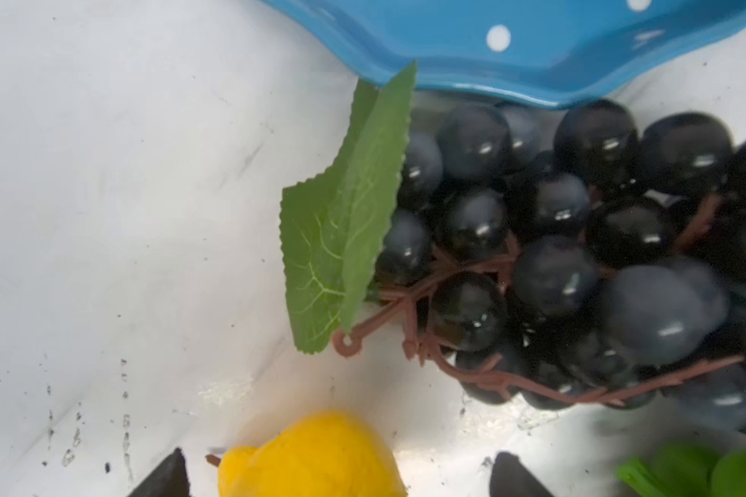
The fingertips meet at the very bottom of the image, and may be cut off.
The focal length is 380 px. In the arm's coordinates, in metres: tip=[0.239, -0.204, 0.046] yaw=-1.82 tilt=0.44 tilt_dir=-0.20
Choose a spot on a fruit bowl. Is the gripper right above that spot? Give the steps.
Fruit bowl: at (534, 15)
Where the gripper would land: (344, 411)
Error right in the picture ≈ 0.057 m
Error up in the picture ≈ 0.119 m
Picture right, in the arm's axes = (cos(yaw), sin(yaw)) = (cos(-1.82), sin(-1.82)) = (-0.247, -0.969)
Picture up, in the arm's axes = (-sin(yaw), cos(yaw)) = (0.969, -0.247)
Move = error right × picture right + error up × picture up = 0.057 × (-0.247, -0.969) + 0.119 × (0.969, -0.247) = (0.101, -0.085) m
Target = tip + move = (0.239, -0.204) + (0.101, -0.085) = (0.340, -0.289) m
Distance to move = √(0.101² + (-0.085)²) = 0.132 m
Lined up (within 0.02 m)? 0.132 ≥ 0.02, so no
